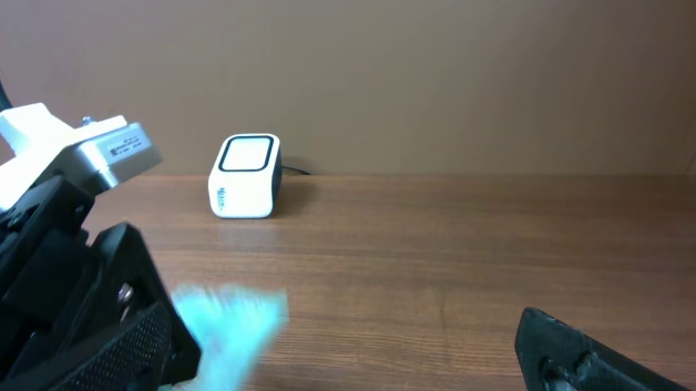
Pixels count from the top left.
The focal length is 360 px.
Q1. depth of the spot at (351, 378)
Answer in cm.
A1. 28.5 cm

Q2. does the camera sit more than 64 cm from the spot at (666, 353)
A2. No

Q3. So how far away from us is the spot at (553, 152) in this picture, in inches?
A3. 23.7 in

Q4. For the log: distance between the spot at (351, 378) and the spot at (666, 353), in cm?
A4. 25.9 cm

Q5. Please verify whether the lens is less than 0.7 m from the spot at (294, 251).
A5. Yes

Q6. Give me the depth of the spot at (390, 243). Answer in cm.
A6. 44.9 cm

